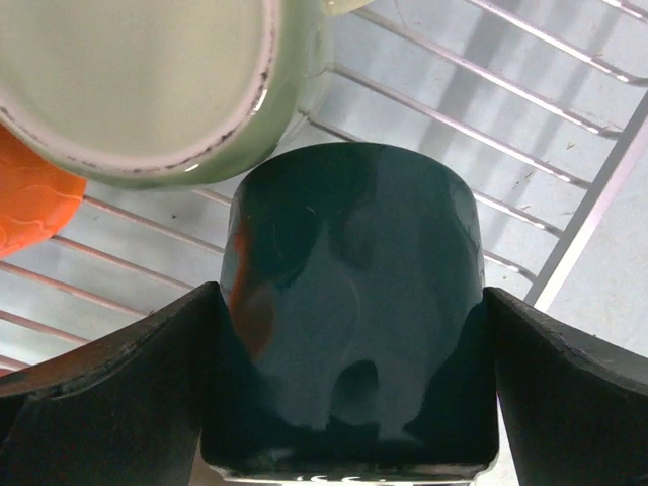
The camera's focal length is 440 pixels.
What's the depth to the pale green cup at (123,80), in centimetres? Format: JSON Answer: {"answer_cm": 10.0}
How far does the camera sit from the point at (159,351), in centimetres? Format: JSON Answer: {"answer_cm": 9.8}
i need the depth for the point at (325,296)
Use centimetres. Format: JSON Answer: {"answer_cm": 11.0}
Does the point at (408,64) or the point at (430,399) sit farther from the camera? Format: JSON Answer: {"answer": "point at (408,64)"}
Which is closer to the camera if you compare the point at (543,225) and the point at (216,39)? Format: JSON Answer: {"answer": "point at (216,39)"}
Please report the distance between the lens and the point at (25,71). Use centimetres. Format: JSON Answer: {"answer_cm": 10.0}
How far would I have to move to get from the pale green cup at (123,80) to the point at (25,71) in a straight line, in centimetres? Format: JSON Answer: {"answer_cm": 2.1}
